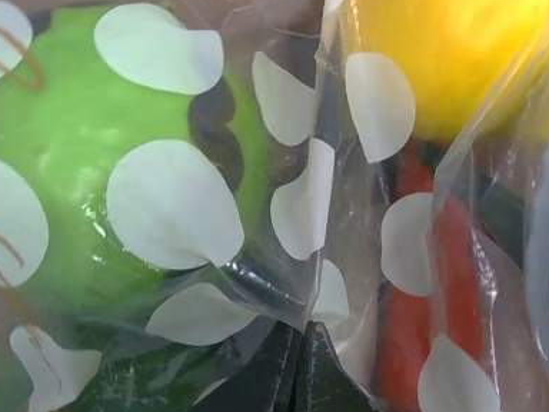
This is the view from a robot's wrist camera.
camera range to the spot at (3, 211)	144 millimeters
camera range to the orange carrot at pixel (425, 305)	155 millimeters
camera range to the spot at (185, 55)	154 millimeters
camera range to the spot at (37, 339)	162 millimeters
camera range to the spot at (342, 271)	161 millimeters
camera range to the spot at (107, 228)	142 millimeters
